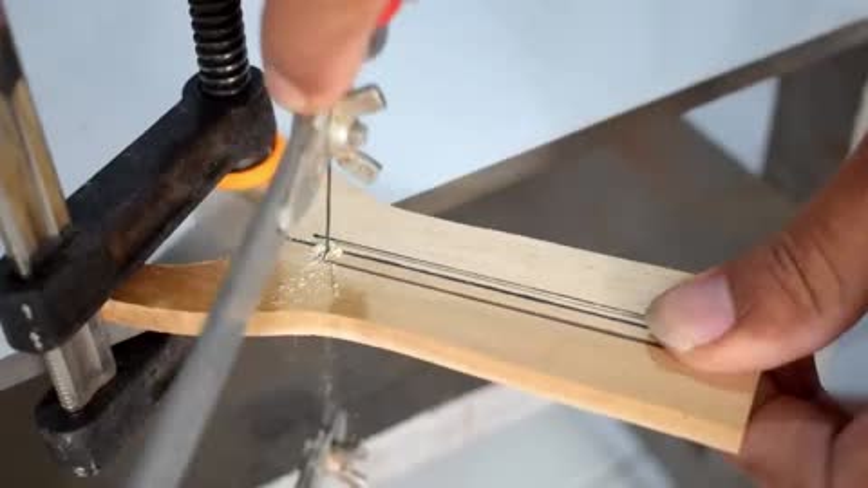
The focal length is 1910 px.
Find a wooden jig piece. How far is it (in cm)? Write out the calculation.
Pixel: (467, 315)
Endpoints: (147, 266), (754, 375)
Apparent size = sqrt((754 - 147)^2 + (375 - 266)^2) = 617 px
Actual size ≈ 13.5 cm
Depth = focal length * actual size / apparent size = 1910 * 13.5 / 617 = 41.8 cm
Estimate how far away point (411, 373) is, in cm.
53.8
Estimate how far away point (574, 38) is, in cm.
51.5
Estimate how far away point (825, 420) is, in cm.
42.0
